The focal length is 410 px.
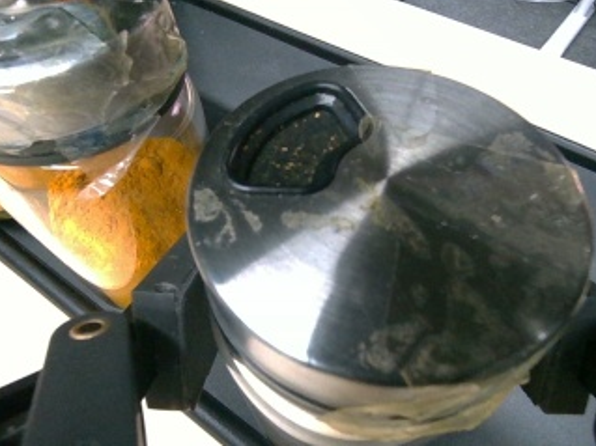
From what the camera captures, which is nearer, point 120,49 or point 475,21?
point 120,49

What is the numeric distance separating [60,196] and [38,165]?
0.040 feet

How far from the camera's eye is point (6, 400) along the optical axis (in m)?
0.064

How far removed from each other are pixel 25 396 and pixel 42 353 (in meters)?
0.111

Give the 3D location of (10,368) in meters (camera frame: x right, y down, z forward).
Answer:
(-0.107, 0.055, 0.156)

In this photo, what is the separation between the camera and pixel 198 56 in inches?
10.04

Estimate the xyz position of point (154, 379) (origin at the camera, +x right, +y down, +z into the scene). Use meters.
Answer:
(-0.026, 0.029, 0.075)

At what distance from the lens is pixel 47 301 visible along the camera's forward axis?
0.171m

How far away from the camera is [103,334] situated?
0.216ft

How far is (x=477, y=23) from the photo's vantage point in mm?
1467

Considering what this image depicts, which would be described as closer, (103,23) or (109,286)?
(103,23)

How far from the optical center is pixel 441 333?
0.051 m

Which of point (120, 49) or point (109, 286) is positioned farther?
point (109, 286)

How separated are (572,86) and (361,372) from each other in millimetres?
293

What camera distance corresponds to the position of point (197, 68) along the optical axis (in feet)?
0.815

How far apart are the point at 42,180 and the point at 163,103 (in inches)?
1.26

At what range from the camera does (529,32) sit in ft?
4.712

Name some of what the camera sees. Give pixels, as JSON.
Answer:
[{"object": "round brushed-steel shaker lid", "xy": [391, 223]}]
